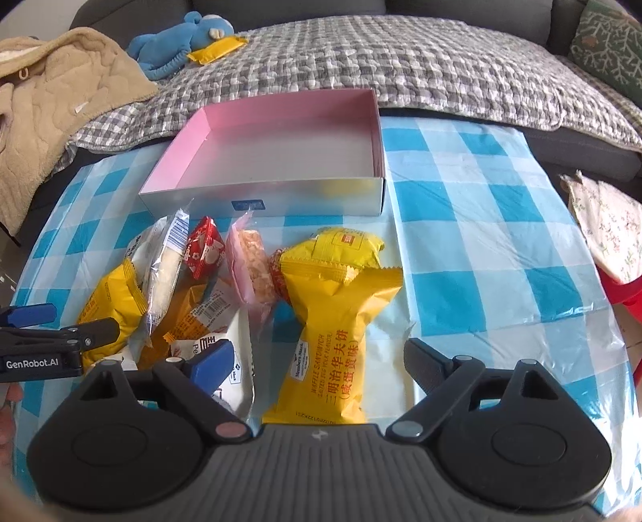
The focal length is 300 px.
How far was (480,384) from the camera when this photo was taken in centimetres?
7.6

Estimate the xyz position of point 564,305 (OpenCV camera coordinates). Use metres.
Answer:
(0.223, 0.029, 0.201)

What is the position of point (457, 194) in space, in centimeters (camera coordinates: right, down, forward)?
(14.5, -8.3, 28.2)

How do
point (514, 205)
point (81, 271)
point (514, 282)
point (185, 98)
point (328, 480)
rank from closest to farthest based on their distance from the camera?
point (328, 480)
point (514, 282)
point (514, 205)
point (81, 271)
point (185, 98)

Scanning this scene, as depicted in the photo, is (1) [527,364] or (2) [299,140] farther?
(2) [299,140]

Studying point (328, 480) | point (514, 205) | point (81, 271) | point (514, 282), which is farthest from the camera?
point (81, 271)

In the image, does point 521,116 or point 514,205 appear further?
point 521,116

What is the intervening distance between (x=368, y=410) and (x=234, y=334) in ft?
0.337

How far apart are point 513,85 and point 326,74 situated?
30.7 cm

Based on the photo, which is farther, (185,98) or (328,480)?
(185,98)

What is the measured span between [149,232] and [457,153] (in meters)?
0.362

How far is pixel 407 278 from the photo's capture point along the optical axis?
23.5 centimetres

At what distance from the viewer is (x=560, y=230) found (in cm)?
24.5

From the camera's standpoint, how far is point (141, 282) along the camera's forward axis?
0.232m

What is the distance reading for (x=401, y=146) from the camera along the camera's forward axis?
13.07 inches

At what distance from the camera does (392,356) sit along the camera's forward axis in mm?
205

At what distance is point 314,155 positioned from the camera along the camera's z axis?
1.107 feet

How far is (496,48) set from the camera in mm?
421

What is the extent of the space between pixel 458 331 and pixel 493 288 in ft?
0.177

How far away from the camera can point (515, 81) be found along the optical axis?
33.6 centimetres

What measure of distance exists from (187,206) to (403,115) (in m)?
0.317

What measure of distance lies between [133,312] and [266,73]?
39.2 centimetres

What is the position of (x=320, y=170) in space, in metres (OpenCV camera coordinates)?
(0.002, -0.115, 0.322)
